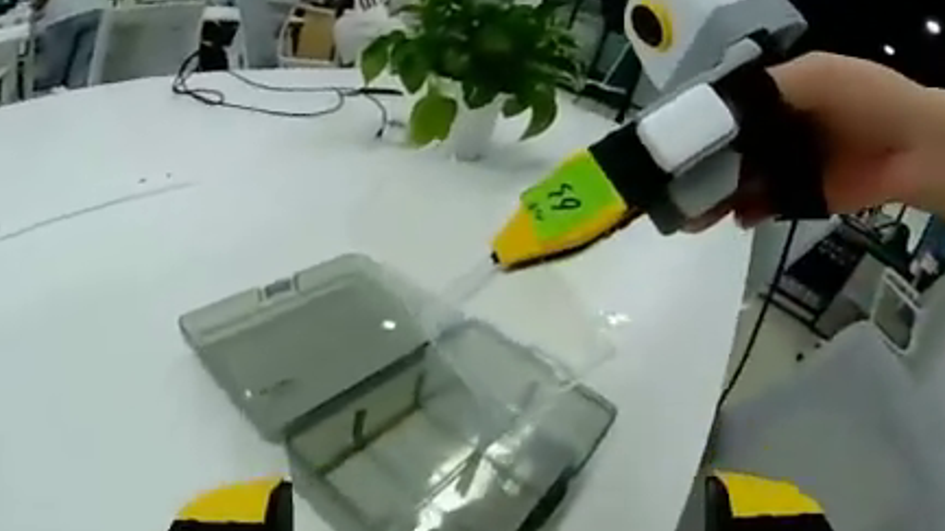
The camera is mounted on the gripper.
Query: 50 millimeters of clearance, enough for the green sticker @ (579,191)?
Result: yes
Query: I need to know which of the green sticker @ (579,191) and the plant @ (500,49) is farther from the camera.
Result: plant
